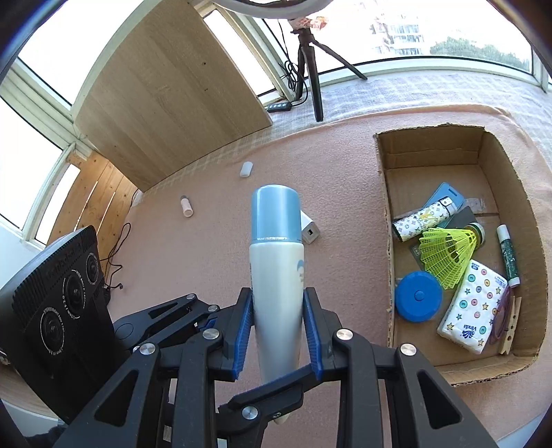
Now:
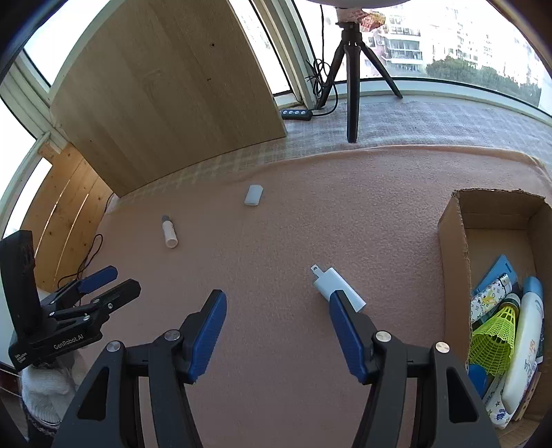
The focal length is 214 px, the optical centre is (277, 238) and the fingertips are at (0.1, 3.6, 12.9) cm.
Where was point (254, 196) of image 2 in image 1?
[246, 170]
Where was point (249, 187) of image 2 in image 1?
[243, 164]
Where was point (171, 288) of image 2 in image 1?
[188, 245]
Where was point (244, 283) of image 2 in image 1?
[238, 229]
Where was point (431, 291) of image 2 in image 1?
[376, 216]
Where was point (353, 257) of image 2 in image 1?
[313, 199]
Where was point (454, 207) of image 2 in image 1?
[376, 148]
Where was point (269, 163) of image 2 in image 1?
[259, 146]
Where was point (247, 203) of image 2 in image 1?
[242, 175]
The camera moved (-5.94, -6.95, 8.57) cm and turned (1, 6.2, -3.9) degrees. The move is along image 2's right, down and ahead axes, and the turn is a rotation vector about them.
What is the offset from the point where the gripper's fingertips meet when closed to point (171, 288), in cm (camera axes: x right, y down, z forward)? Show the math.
In image 1: (188, 245)
Lens distortion: too large to triangulate
Depth by eye ~ 28.9 cm
Right of the camera ~ -15.9 cm
Down from the camera ~ 7.5 cm
From the fingertips = (right, down, depth) - fingertips = (-15.9, 7.5, 28.9) - (0.1, 3.6, 12.9) = (-16.0, 3.9, 16.0) cm
Between the fingers? no
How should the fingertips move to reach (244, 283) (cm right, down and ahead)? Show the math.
In image 1: (238, 229)
Lens distortion: small
With the camera's turn undone = (238, 229) rotated by (-1, -6.2, 3.9) degrees = (214, 229)
Shift in y = 229 - 283 = -54 px
Pixels from centre = 229 - 238 = -9 px
Depth = (focal length * move down - pixels from centre * move ahead) / shift = (214 * (-6.95) - (-9) * 8.57) / (-54) = (-1487.3 - (-77.13)) / (-54) = -1410.17 / (-54) = 26.1 cm
Right of the camera = (x - centre x) * depth / focal length = (244 - 277) * 26.1 / 214 = -4.0 cm
Down from the camera = (y - centre y) * depth / focal length = (283 - 238) * 26.1 / 214 = 5.5 cm
From the fingertips = (right, down, depth) - fingertips = (-4.0, 5.5, 26.1) - (0.1, 3.6, 12.9) = (-4.1, 1.9, 13.2) cm
Between the fingers? no
